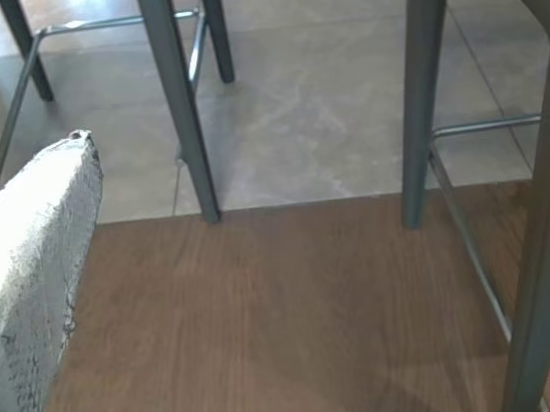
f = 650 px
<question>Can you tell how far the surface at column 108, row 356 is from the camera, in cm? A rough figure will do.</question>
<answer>The surface at column 108, row 356 sits about 90 cm away.</answer>
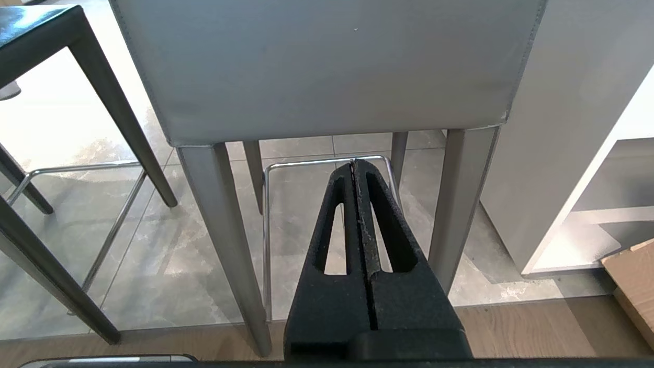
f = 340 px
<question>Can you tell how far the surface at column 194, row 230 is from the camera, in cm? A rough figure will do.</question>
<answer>The surface at column 194, row 230 sits about 95 cm away.</answer>
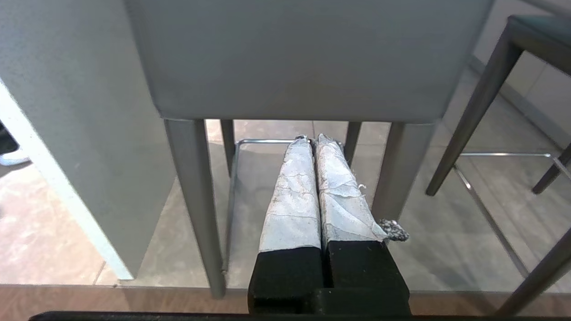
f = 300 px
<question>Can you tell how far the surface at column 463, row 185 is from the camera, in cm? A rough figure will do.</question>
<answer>The surface at column 463, row 185 sits about 102 cm away.</answer>
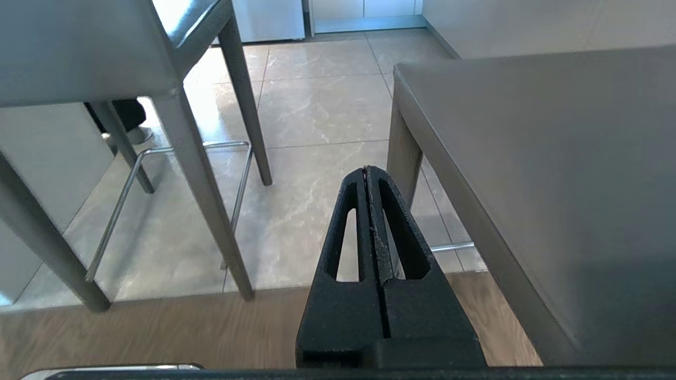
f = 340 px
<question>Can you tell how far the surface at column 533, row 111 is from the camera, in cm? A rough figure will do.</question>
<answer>The surface at column 533, row 111 sits about 32 cm away.</answer>
